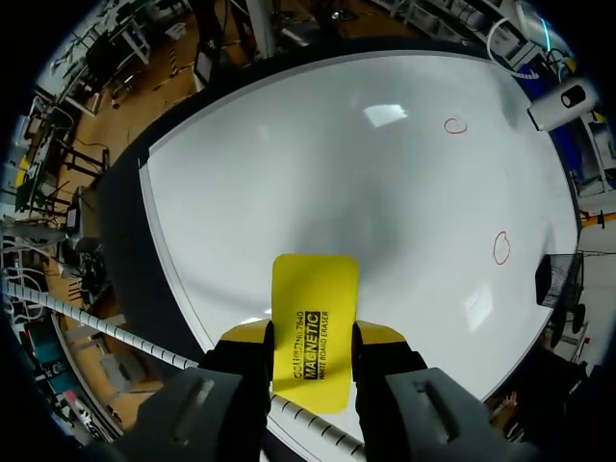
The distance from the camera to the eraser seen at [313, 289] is 9.9 centimeters.
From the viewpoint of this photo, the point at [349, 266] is 10.2 centimeters away.
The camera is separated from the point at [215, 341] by 17.0 centimeters.
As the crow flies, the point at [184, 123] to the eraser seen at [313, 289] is 24.5 centimeters.
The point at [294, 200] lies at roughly 17.8 centimeters from the camera.
